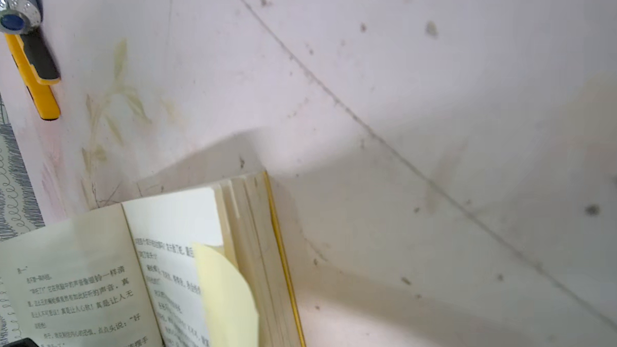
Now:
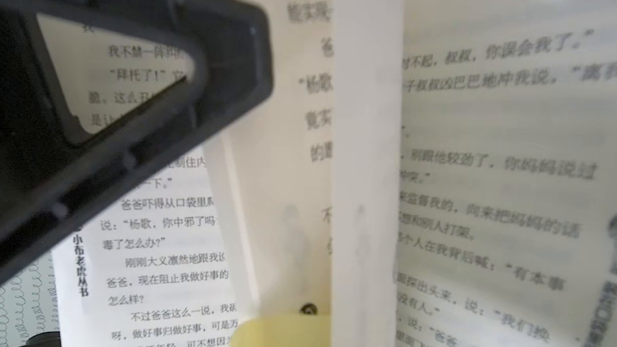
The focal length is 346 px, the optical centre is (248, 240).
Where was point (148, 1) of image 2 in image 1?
moved
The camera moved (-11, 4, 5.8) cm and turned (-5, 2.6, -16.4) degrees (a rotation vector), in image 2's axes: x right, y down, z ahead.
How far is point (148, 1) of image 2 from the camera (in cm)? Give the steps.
Same point in image 1: it moved, so can't triangulate
Estimated depth ≈ 6.7 cm
